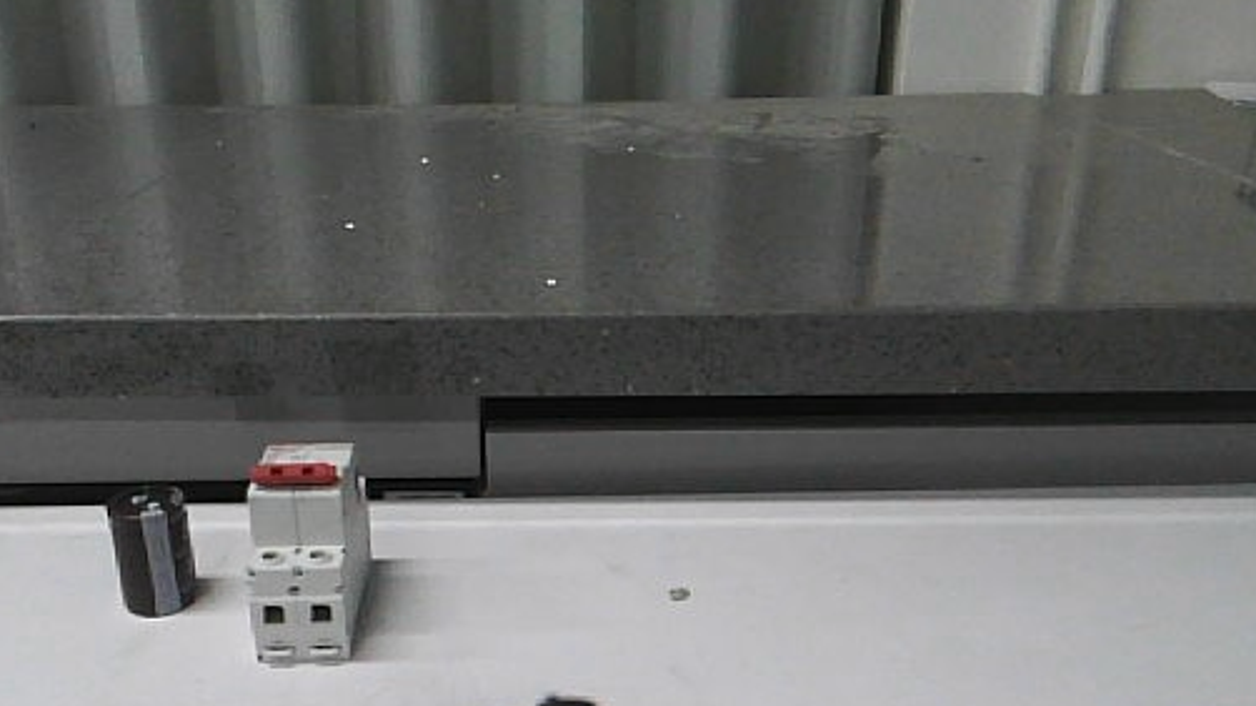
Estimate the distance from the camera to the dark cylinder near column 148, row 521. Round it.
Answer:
47cm.
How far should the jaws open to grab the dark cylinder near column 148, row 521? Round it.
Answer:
3cm.
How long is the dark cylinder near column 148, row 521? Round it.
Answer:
5cm.
